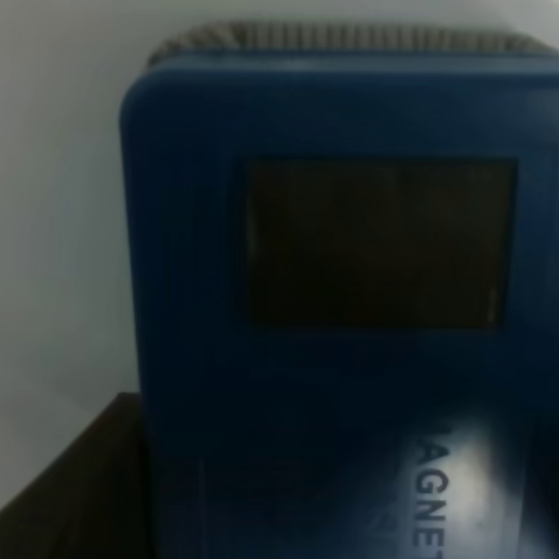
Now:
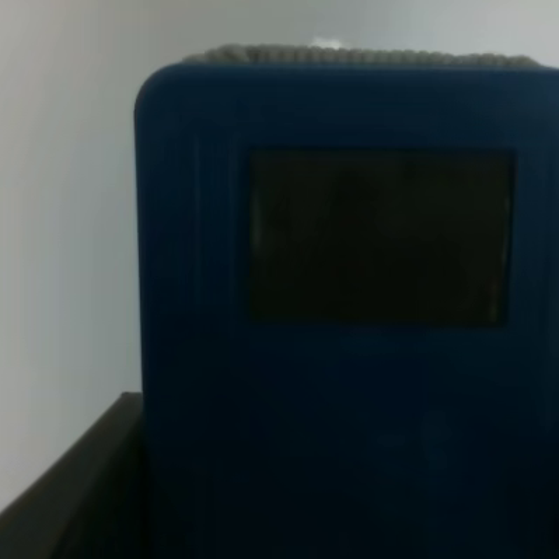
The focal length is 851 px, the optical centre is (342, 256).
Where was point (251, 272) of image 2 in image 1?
moved
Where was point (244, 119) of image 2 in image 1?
moved
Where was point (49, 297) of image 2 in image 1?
out of view
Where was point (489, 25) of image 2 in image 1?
out of view
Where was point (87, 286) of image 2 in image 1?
out of view
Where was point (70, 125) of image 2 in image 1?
out of view
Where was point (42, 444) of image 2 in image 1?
out of view
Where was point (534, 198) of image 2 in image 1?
moved
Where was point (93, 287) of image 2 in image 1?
out of view
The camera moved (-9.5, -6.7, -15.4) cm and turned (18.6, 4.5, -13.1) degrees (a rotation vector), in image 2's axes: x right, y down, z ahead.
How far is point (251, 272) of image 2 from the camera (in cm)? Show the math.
Match in image 1: it moved, so can't triangulate
Depth ≈ 9.6 cm
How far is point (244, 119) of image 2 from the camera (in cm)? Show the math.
Match in image 1: it moved, so can't triangulate
Depth ≈ 9.2 cm
